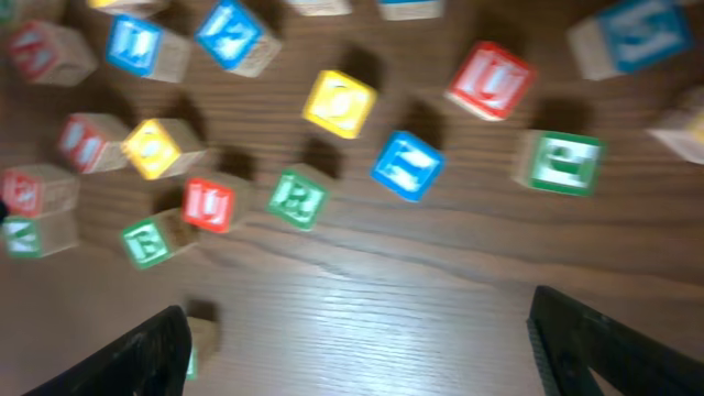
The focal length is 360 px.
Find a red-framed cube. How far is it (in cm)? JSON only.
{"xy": [94, 135], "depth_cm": 23.3}
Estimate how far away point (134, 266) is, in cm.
28.4
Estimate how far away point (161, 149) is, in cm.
22.5
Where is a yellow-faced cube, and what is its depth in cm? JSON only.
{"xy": [343, 98], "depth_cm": 19.6}
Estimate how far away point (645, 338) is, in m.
0.065
